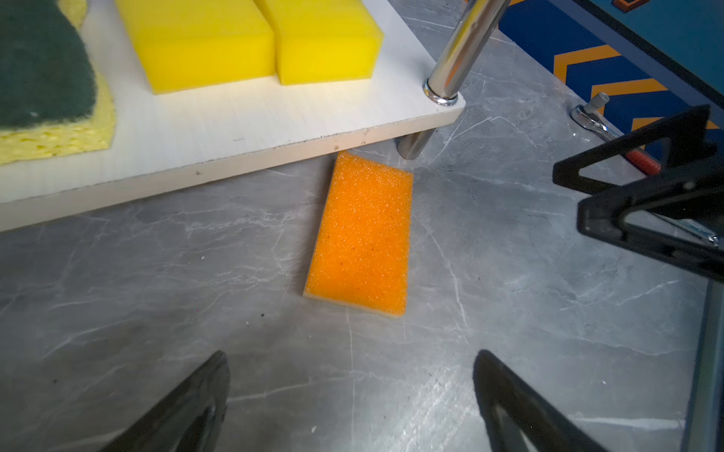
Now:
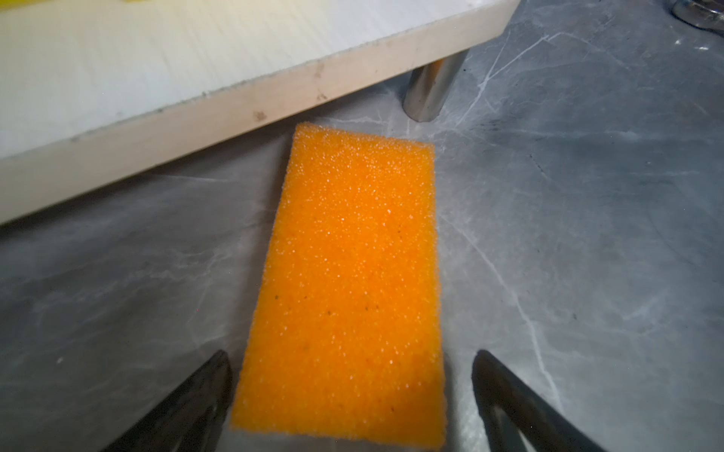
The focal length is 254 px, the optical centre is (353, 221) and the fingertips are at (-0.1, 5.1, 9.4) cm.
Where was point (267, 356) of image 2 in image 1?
[323, 263]
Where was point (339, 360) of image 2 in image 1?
[357, 270]
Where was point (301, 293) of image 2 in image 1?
[340, 237]
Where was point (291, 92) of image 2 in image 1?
[352, 139]
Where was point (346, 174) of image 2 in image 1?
[365, 182]
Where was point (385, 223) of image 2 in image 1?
[384, 211]
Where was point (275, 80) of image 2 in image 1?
[348, 134]
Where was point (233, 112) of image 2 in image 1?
[327, 145]
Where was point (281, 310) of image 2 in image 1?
[330, 243]
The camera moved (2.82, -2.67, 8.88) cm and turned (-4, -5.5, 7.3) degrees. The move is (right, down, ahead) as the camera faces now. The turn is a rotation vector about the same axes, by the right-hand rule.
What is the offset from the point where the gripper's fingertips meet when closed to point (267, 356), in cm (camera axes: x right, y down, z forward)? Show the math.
Same point in image 1: (323, 263)
Lens distortion: small
Corrected for the turn = (323, 263) rotated by (4, 5.5, -7.3) degrees = (352, 247)
Parallax in y = 247 - 356 = -109 px
Pixels from centre = 247 - 221 = 26 px
Depth = (focal length * move down - pixels from centre * move ahead) / parallax = (254 * (-2.67) - 26 * 8.88) / (-109) = (-678.18 - 230.88) / (-109) = -909.06 / (-109) = 8.3 cm
Right of the camera ≈ -2.8 cm
Down from the camera ≈ 4.2 cm
Offset = (right, down, depth) - fingertips = (-2.8, 4.2, 8.3) - (-0.1, 5.1, 9.4) = (-2.7, -0.9, -1.1) cm
Is that point where the fingertips would close? maybe
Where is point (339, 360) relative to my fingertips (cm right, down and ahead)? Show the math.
Same point in image 1: (357, 270)
Lens distortion: small
Corrected for the turn = (357, 270) rotated by (4, 5.5, -7.3) degrees = (386, 250)
Parallax in y = 250 - 360 = -110 px
Pixels from centre = 250 - 221 = 29 px
Depth = (focal length * move down - pixels from centre * move ahead) / parallax = (254 * (-2.67) - 29 * 8.88) / (-110) = (-678.18 - 257.52) / (-110) = -935.7 / (-110) = 8.5 cm
Right of the camera ≈ -0.5 cm
Down from the camera ≈ 4.4 cm
Offset = (right, down, depth) - fingertips = (-0.5, 4.4, 8.5) - (-0.1, 5.1, 9.4) = (-0.4, -0.7, -0.9) cm
Is that point where the fingertips would close? maybe
